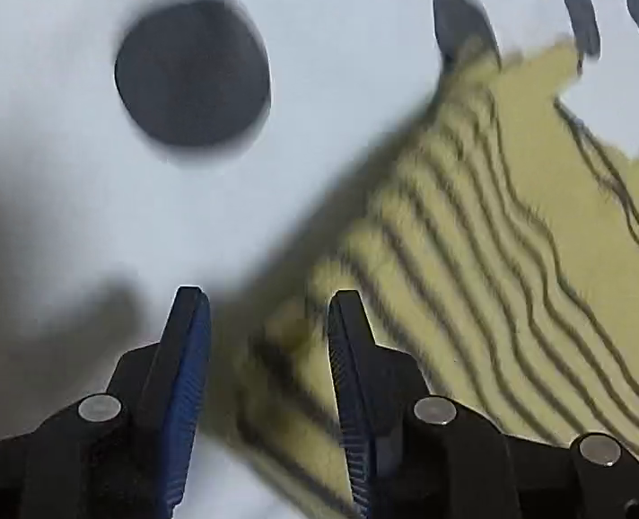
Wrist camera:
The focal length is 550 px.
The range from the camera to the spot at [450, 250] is 206 millimeters.
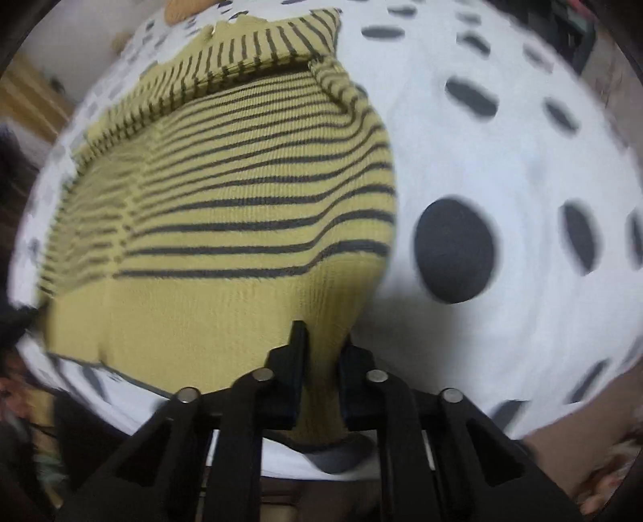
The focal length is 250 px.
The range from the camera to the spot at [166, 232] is 174 millimeters.
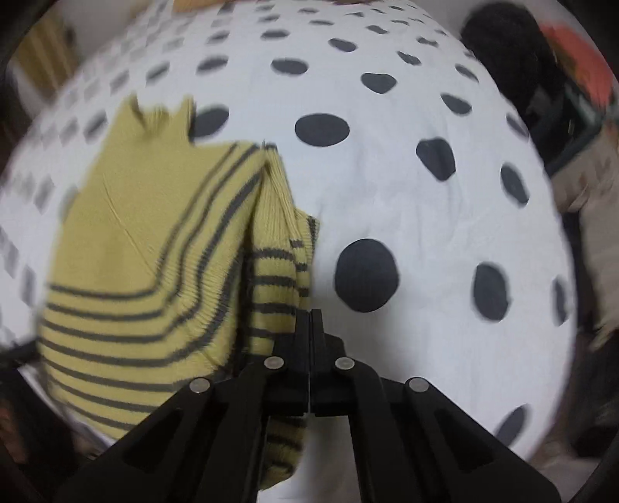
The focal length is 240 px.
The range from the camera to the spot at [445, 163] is 250 millimeters.
